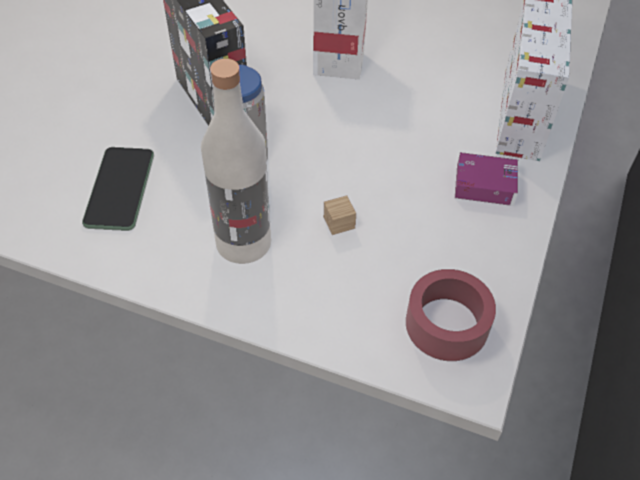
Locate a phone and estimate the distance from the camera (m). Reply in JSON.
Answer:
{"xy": [118, 189], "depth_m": 1.092}

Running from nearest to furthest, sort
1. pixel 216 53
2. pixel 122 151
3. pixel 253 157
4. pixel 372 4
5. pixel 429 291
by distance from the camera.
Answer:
1. pixel 253 157
2. pixel 429 291
3. pixel 216 53
4. pixel 122 151
5. pixel 372 4

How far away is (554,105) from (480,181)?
14.4 centimetres

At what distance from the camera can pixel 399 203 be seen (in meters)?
1.093

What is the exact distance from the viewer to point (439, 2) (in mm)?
1387

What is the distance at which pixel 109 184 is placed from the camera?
1.097 m

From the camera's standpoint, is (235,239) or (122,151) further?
(122,151)

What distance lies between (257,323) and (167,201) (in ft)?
0.801

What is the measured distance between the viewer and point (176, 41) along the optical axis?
1.154 meters

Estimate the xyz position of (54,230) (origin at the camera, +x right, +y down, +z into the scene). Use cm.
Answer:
(-36.6, -1.3, 105.5)

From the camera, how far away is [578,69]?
50.31 inches

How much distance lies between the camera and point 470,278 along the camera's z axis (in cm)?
95.6

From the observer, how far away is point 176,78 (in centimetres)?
124.8

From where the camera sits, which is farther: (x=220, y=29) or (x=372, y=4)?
(x=372, y=4)

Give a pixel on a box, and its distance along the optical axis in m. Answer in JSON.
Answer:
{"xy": [535, 78], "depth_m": 1.032}

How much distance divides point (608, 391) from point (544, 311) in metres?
0.365

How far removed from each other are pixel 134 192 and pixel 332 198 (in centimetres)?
28.2

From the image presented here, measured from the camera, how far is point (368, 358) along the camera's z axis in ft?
3.084

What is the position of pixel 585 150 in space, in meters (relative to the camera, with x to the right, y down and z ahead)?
(0.722, -0.243, 2.081)
